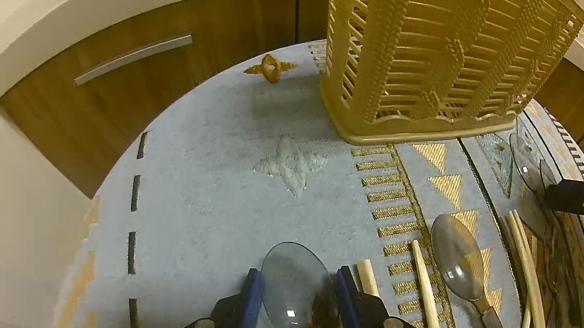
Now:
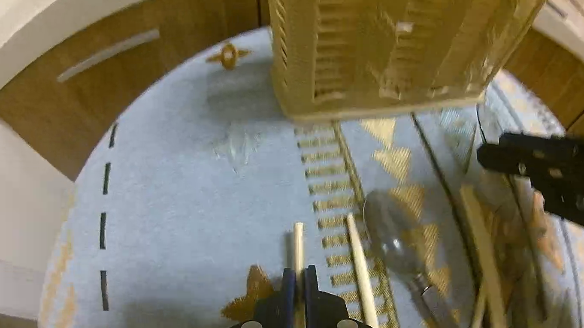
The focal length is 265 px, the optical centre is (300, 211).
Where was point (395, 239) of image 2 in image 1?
[457, 264]
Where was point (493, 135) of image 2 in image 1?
[528, 161]
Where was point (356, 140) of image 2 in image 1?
[412, 164]
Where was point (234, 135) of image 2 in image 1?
[287, 153]
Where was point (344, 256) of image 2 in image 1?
[410, 283]
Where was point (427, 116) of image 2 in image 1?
[471, 141]
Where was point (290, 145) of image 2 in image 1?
[348, 167]
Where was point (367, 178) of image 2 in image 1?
[426, 203]
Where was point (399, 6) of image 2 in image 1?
[469, 33]
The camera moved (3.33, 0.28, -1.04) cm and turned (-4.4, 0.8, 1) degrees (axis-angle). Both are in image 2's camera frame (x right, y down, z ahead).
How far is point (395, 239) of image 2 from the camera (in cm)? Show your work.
In image 1: (457, 264)
Lens distortion: too large to triangulate
Estimated depth ≈ 14.3 cm
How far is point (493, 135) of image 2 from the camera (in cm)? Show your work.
In image 1: (528, 161)
Lens distortion: too large to triangulate
Estimated depth ≈ 17.6 cm
